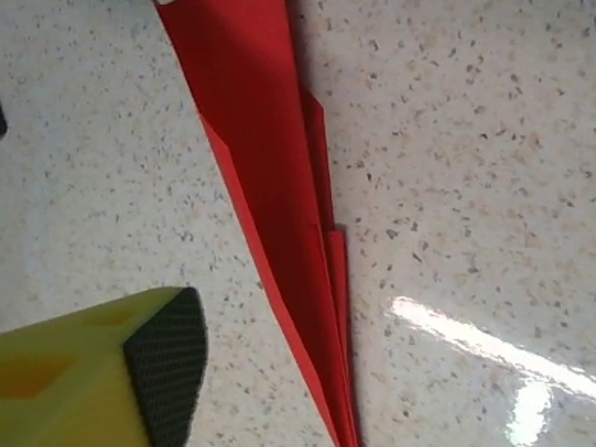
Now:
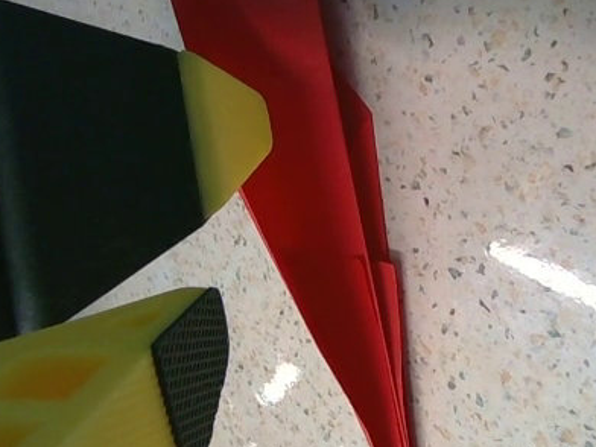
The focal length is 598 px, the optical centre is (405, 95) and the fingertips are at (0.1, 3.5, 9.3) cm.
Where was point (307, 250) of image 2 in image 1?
[271, 219]
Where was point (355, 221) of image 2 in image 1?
[310, 194]
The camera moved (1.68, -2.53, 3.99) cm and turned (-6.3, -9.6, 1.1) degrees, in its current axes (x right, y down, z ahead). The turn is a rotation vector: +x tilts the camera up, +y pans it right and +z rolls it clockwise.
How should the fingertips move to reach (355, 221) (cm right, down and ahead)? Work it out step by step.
Same point in image 1: (310, 194)
Lens distortion: small
Corrected for the turn = (310, 194) rotated by (6.3, 9.6, -1.1) degrees = (413, 127)
Parallax in y = 127 - 221 = -94 px
Pixels from centre = 127 - 95 = 32 px
Depth = (focal length * move down - pixels from centre * move ahead) / parallax = (598 * (-2.53) - 32 * 3.99) / (-94) = (-1512.94 - 127.68) / (-94) = -1640.62 / (-94) = 17.5 cm
Right of the camera = (x - centre x) * depth / focal length = (355 - 405) * 17.5 / 598 = -1.5 cm
Down from the camera = (y - centre y) * depth / focal length = (221 - 95) * 17.5 / 598 = 3.7 cm
From the fingertips = (right, down, depth) - fingertips = (-1.5, 3.7, 17.5) - (0.1, 3.5, 9.3) = (-1.6, 0.2, 8.2) cm
Between the fingers? no
